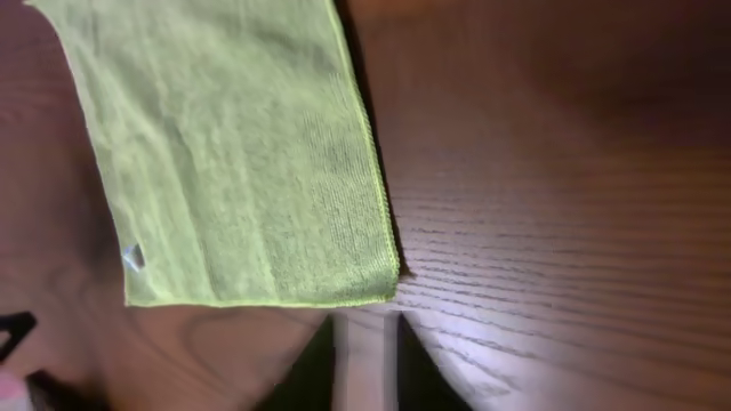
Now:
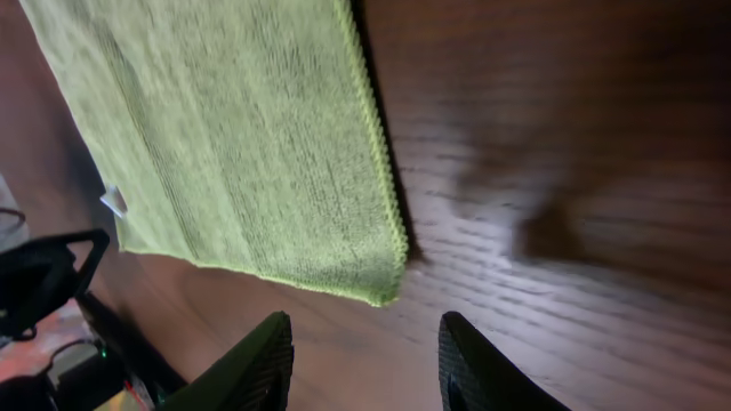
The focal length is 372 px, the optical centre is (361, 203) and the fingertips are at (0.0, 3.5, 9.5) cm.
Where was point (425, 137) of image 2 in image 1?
[411, 197]
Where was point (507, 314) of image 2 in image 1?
[461, 302]
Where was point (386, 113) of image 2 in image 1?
[388, 183]
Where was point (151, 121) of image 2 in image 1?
[197, 189]
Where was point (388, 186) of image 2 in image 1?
[388, 226]
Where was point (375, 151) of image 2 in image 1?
[380, 205]
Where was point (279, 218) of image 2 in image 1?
[304, 257]
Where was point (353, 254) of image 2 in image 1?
[361, 276]
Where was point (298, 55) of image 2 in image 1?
[334, 149]
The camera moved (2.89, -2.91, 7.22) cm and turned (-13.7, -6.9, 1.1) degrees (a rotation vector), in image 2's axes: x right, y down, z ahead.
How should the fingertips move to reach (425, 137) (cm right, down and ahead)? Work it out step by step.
In image 1: (411, 197)
Lens distortion: small
Corrected for the turn = (411, 197) rotated by (13.7, 6.9, -1.1) degrees = (459, 103)
Disparity in x = 459 - 425 = 34 px
Pixels from centre = 459 - 361 = 98 px
Depth = (focal length · move right - pixels from centre · move ahead) / disparity = (372 · 2.89 - 98 · 7.22) / 34 = (1075.08 - 707.56) / 34 = 367.52 / 34 = 10.8 cm
Right of the camera = (x - centre x) · depth / focal length = (425 - 361) · 10.8 / 372 = 1.9 cm
Down from the camera = (y - centre y) · depth / focal length = (137 - 203) · 10.8 / 372 = -1.9 cm
Offset = (right, down, depth) - fingertips = (1.9, -1.9, 10.8) - (0.0, 3.5, 9.5) = (1.9, -5.4, 1.3) cm
If I closed now, would that point be between the fingertips? no
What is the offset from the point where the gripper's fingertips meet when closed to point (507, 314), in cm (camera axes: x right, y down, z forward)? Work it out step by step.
In image 1: (461, 302)
Lens distortion: small
Corrected for the turn = (461, 302) rotated by (13.7, 6.9, -1.1) degrees = (508, 210)
Disparity in y = 210 - 314 = -104 px
Pixels from centre = 210 - 203 = 7 px
Depth = (focal length · move down - pixels from centre · move ahead) / disparity = (372 · (-2.91) - 7 · 7.22) / (-104) = (-1082.52 - 50.54) / (-104) = -1133.06 / (-104) = 10.9 cm
Right of the camera = (x - centre x) · depth / focal length = (507 - 361) · 10.9 / 372 = 4.3 cm
Down from the camera = (y - centre y) · depth / focal length = (314 - 203) · 10.9 / 372 = 3.3 cm
Offset = (right, down, depth) - fingertips = (4.3, 3.3, 10.9) - (0.0, 3.5, 9.5) = (4.3, -0.2, 1.4) cm
If I closed now, would that point be between the fingertips? maybe
